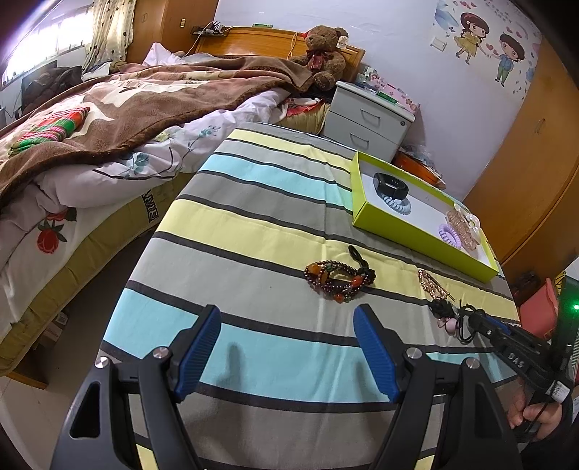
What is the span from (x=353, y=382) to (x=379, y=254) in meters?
0.135

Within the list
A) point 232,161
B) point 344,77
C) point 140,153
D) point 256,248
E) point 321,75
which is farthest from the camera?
point 344,77

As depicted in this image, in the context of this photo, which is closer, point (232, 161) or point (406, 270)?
point (406, 270)

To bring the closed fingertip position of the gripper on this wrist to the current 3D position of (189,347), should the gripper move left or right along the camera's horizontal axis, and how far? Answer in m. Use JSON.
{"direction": "left", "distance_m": 0.038}

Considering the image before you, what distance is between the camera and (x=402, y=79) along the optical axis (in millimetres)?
948

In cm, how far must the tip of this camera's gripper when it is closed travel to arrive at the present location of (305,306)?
3.9

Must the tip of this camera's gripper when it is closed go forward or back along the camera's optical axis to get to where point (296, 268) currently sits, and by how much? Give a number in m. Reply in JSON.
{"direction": "forward", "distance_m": 0.055}

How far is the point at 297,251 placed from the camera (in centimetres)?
19.7

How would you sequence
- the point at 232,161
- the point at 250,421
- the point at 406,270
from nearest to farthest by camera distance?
the point at 250,421, the point at 406,270, the point at 232,161

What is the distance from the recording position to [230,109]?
55.1 centimetres

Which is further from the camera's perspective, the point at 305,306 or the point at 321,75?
the point at 321,75

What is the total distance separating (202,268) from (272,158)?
0.197m

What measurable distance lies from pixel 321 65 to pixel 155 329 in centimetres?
129.9

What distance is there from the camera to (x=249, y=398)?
0.373 feet

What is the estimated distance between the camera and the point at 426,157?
1096 millimetres

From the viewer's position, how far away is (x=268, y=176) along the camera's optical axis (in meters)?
0.260

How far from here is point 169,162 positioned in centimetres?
38.3

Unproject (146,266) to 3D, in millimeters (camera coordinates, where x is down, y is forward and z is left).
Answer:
(14, 150, 109)

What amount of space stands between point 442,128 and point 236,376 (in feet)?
5.247

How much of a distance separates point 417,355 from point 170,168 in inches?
18.63

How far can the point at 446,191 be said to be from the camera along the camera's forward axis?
1.233 m

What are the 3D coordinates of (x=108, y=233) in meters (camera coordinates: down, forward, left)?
(-0.034, 0.362, 0.377)

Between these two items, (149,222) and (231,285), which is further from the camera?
(149,222)

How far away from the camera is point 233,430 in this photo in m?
0.097

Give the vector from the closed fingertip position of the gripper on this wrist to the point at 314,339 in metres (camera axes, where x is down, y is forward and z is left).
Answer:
(0.031, 0.019, -0.020)

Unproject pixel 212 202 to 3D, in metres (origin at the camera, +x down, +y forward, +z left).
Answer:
(-0.046, 0.209, 0.073)

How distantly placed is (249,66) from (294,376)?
4.193 ft
